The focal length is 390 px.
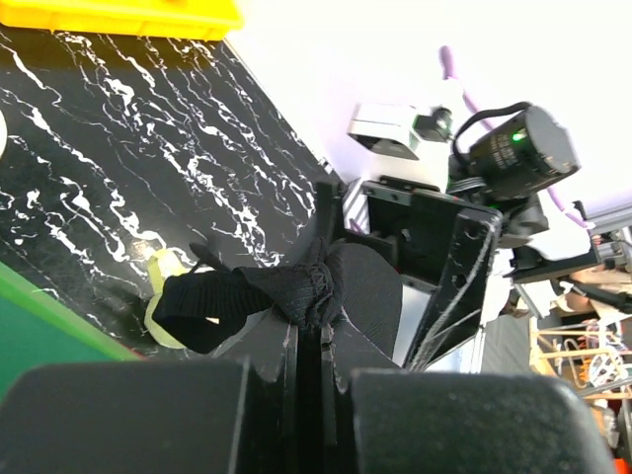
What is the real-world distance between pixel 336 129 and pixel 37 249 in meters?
0.601

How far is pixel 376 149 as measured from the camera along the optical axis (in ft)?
0.875

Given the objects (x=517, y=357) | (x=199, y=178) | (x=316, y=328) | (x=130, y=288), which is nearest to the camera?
(x=316, y=328)

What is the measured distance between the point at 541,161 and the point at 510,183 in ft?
0.094

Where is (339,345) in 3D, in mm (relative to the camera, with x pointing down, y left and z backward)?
(24, -5, -89)

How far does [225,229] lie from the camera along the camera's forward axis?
0.596 metres

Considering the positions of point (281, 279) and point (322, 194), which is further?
point (322, 194)

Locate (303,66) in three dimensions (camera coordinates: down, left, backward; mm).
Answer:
(-350, 28, -771)

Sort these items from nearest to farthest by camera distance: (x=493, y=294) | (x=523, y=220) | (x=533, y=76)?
(x=523, y=220)
(x=533, y=76)
(x=493, y=294)

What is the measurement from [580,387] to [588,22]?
3720 mm

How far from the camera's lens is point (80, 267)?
1.448ft

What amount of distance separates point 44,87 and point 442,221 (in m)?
0.508

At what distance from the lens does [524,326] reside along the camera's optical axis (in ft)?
11.371

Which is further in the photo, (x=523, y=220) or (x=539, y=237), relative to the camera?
(x=539, y=237)

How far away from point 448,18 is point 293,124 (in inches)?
13.27

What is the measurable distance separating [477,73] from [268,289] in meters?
0.695

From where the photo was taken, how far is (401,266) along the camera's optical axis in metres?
0.321

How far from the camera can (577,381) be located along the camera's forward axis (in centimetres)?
341.5

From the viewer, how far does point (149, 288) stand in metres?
0.489

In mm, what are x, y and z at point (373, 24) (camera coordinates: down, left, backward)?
(-382, -99, -674)

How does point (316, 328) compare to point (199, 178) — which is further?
point (199, 178)

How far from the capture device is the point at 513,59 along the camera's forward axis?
25.03 inches

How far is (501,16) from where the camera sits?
1.973 ft
